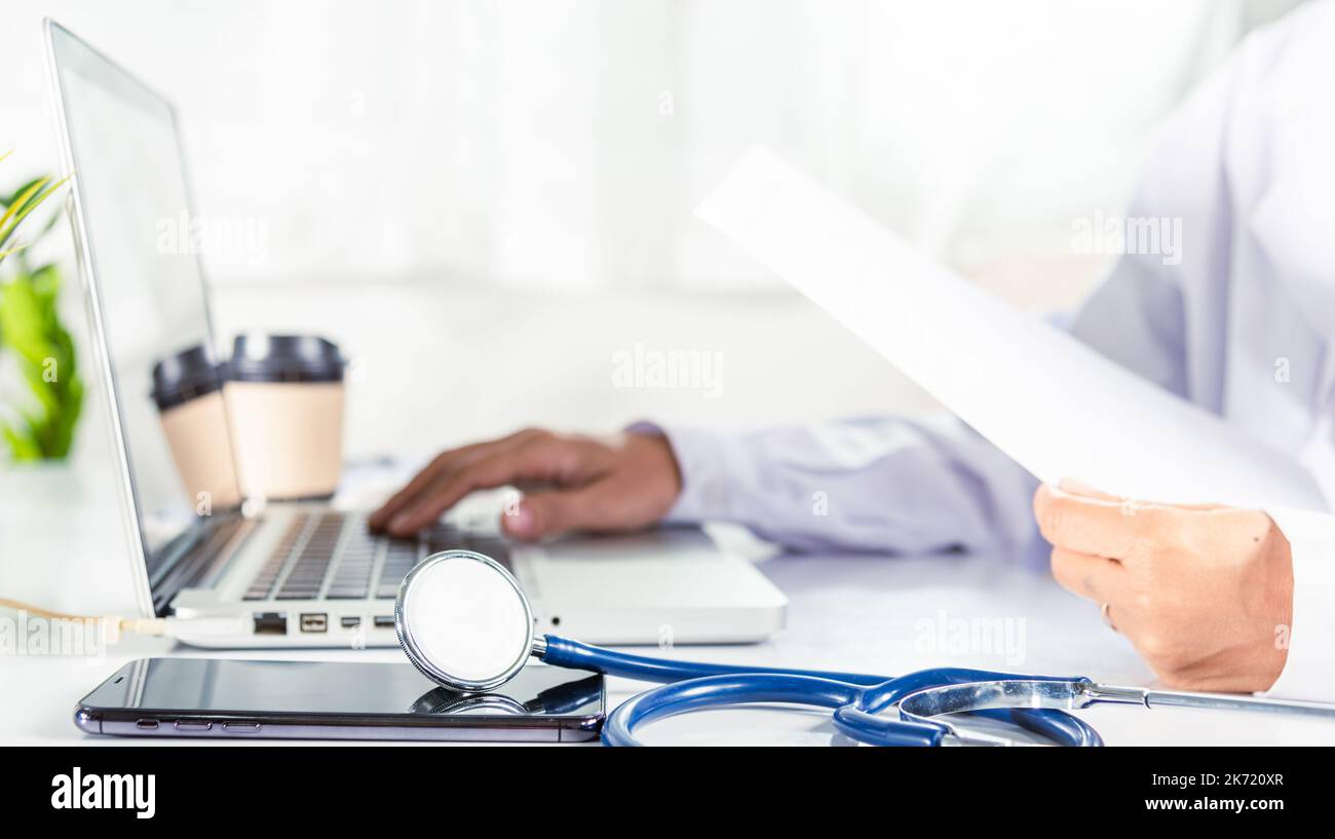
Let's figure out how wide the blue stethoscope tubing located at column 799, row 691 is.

Around 0.9 cm

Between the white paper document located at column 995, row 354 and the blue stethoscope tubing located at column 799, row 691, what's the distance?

Around 15.0 cm

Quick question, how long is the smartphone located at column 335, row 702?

Around 14.8 cm

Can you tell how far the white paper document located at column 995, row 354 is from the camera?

Around 61.1 cm

